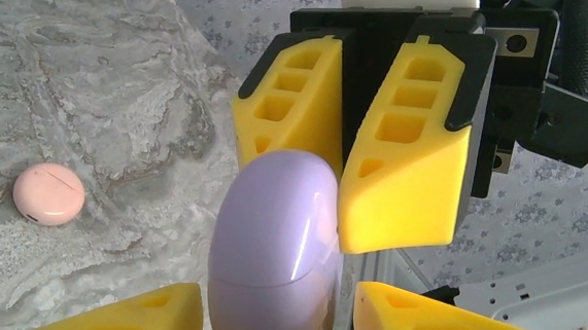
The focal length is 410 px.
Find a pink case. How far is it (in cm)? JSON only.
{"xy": [48, 193], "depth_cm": 29.6}
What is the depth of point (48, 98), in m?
0.365
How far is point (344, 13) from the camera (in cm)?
14.9
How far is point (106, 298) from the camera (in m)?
0.309
